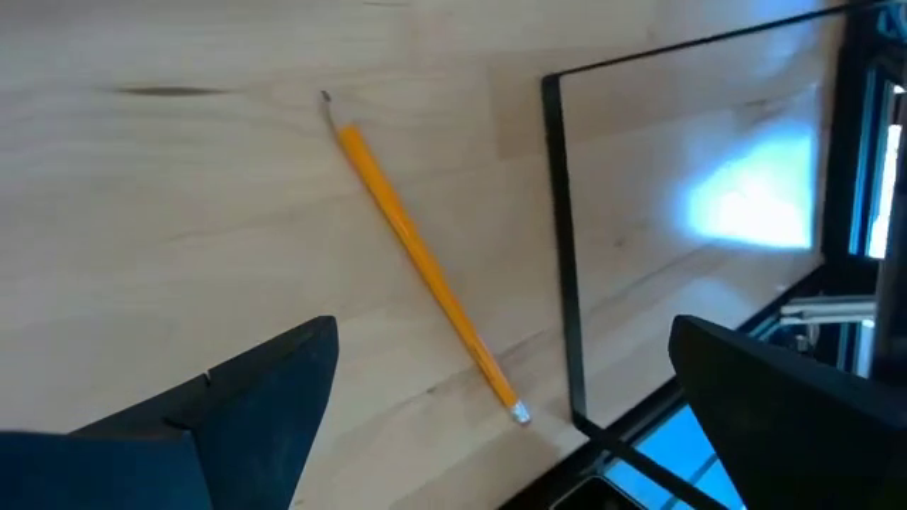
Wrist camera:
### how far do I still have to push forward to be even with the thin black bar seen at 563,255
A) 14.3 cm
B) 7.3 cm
A

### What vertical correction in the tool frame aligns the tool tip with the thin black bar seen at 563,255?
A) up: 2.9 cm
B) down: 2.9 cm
B

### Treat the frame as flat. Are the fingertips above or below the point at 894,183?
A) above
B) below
B

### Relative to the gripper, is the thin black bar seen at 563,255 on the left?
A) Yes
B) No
B

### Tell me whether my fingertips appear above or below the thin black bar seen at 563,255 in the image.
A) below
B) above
A

